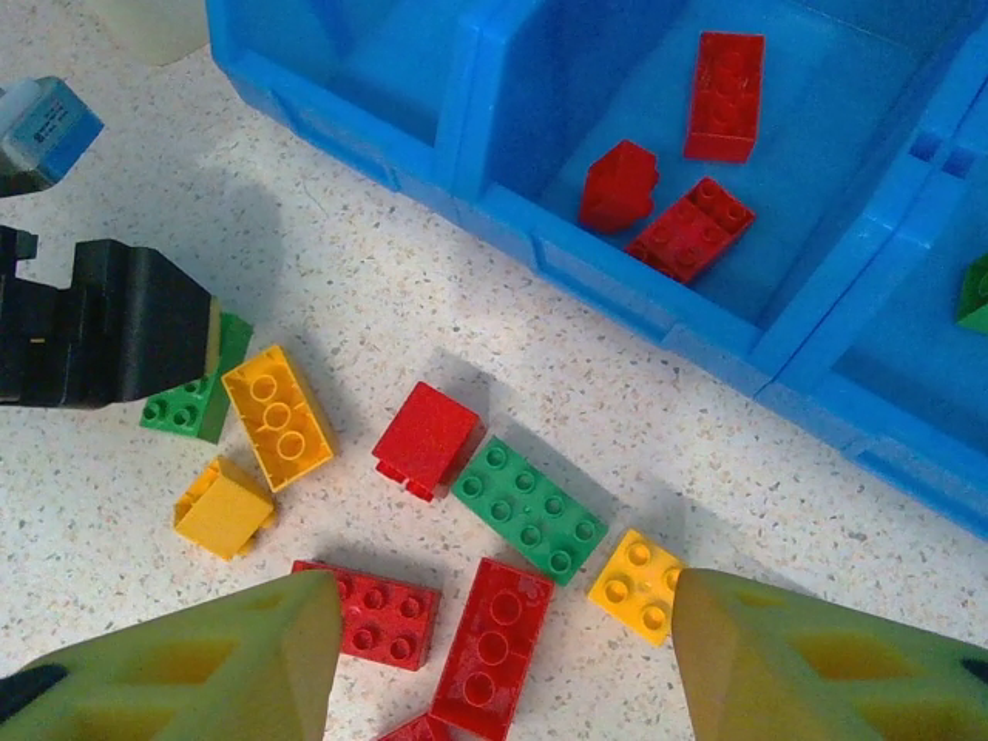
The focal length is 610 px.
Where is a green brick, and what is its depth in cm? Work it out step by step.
Location: (553, 531)
Opposite edges: (470, 464), (585, 557)
Span in pixels = sqrt((585 - 470)^2 + (557 - 464)^2) = 148 px
True span: about 6.2 cm
Distance from the camera = focal length * true span / span in pixels = 610 * 6.2 / 148 = 25.6 cm
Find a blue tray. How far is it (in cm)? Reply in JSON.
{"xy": [479, 107], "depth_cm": 23.2}
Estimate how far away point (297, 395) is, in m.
0.286
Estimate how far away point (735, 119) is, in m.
0.293
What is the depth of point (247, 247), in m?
0.332
